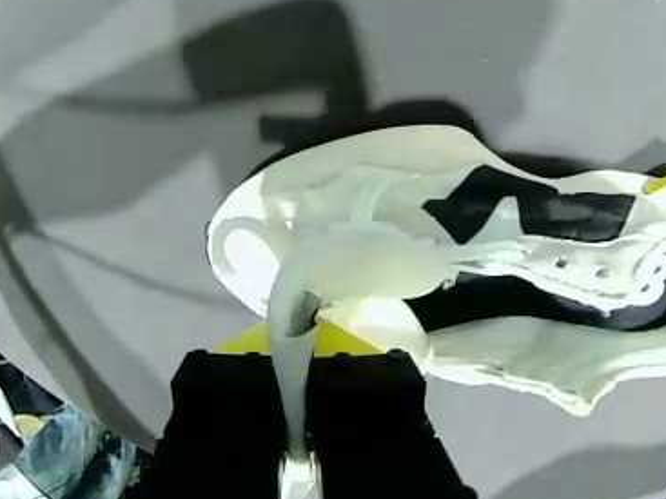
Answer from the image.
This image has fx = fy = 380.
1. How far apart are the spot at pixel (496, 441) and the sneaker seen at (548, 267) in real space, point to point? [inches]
8in.
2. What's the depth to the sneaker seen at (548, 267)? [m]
0.13m.
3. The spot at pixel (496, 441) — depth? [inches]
10in.
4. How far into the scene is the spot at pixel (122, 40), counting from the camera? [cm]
21cm.
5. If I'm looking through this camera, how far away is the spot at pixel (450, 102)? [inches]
8in.
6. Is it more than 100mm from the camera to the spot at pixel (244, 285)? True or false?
True.
